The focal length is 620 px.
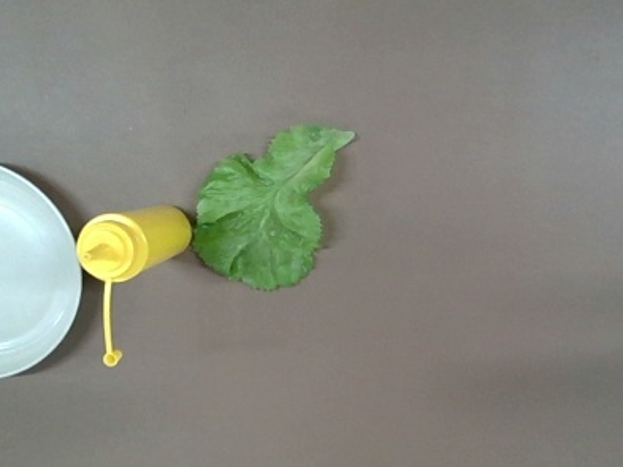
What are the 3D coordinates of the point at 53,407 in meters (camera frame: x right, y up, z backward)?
(-0.244, -0.166, -0.590)

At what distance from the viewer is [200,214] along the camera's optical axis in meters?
0.54

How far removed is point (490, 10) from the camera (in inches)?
20.82

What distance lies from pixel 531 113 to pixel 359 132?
15.3 centimetres

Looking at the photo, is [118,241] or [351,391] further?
[351,391]

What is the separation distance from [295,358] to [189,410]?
11.4 cm

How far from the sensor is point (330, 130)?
1.784 ft

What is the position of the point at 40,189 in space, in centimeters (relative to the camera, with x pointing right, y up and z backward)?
(-24.1, 3.9, -56.9)

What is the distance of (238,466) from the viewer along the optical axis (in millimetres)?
585

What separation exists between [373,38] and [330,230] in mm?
170

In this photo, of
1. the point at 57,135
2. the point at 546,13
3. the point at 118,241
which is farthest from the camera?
the point at 57,135

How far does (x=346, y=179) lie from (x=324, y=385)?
0.19m

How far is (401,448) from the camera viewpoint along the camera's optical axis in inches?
22.55

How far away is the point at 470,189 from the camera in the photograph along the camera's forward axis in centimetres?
54.5

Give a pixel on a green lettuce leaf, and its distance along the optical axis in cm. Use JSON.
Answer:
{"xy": [263, 211], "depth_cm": 54.2}

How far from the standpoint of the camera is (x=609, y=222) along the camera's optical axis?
1.769 feet

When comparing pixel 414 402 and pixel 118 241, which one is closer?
pixel 118 241

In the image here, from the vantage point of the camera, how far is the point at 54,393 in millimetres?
589

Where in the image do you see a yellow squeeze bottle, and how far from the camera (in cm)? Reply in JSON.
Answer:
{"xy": [137, 242], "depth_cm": 42.6}
